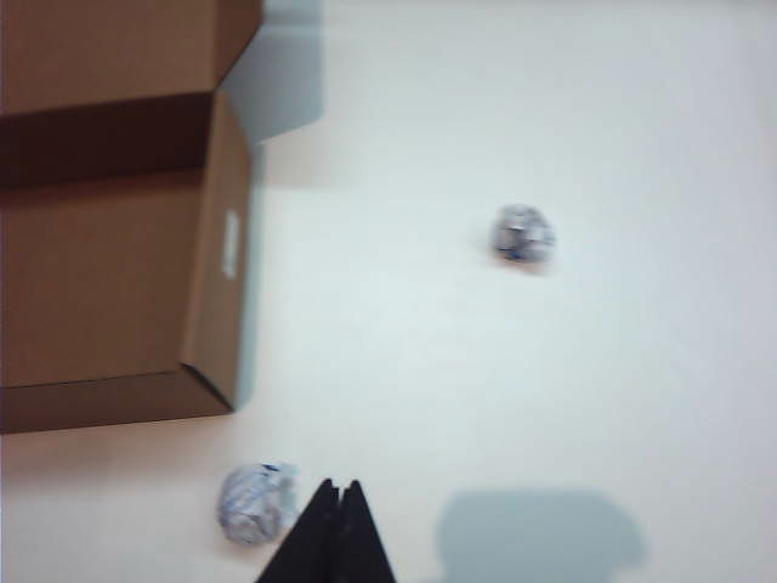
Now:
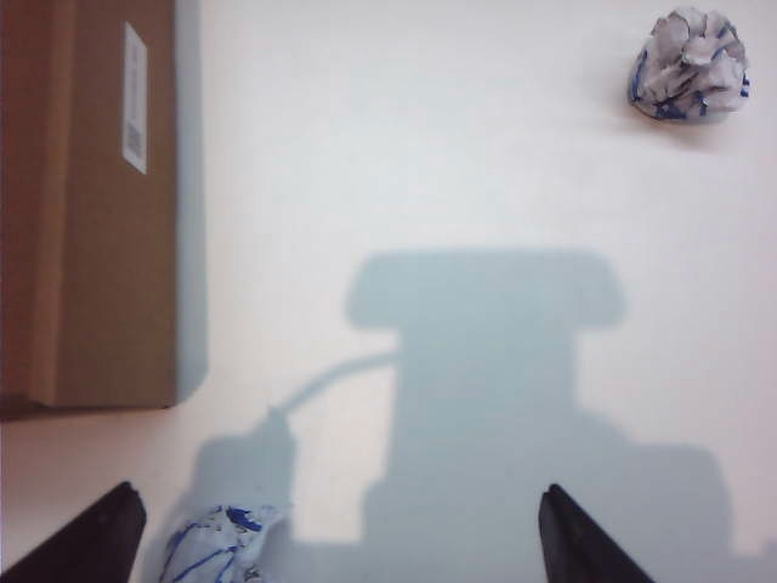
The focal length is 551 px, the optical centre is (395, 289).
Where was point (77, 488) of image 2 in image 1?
[165, 462]
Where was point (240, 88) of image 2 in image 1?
[282, 245]
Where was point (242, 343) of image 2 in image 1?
[271, 378]
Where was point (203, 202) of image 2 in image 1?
[256, 303]
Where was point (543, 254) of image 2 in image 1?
[446, 328]
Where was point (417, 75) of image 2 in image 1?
[379, 238]
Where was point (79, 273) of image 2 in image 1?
[203, 312]
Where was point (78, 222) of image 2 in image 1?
[205, 290]
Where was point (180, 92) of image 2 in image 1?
[248, 248]
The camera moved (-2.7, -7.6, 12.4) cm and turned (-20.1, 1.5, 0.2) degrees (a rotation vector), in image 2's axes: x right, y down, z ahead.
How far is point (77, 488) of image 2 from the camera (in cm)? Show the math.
Same point in image 1: (165, 462)
Lens distortion: small
Without the rotation = (165, 462) rotated by (20.1, -1.5, -0.2) degrees = (159, 265)
Parallax in y = 265 - 488 = -223 px
Pixels from centre = 265 - 289 = -24 px
Depth = (focal length × move down - pixels from centre × move ahead) / parallax = (551 × (-7.6) - (-24) × 12.4) / (-223) = (-4187.6 - (-297.6)) / (-223) = -3890 / (-223) = 17.4 cm
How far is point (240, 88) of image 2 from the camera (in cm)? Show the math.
Same point in image 1: (282, 245)
Lens distortion: small
Without the rotation = (282, 245) rotated by (20.1, -1.5, -0.2) degrees = (254, 35)
Parallax in y = 35 - 88 = -53 px
Pixels from centre = 35 - 289 = -254 px
Depth = (focal length × move down - pixels from centre × move ahead) / parallax = (551 × (-7.6) - (-254) × 12.4) / (-53) = (-4187.6 - (-3149.6)) / (-53) = -1038 / (-53) = 19.6 cm
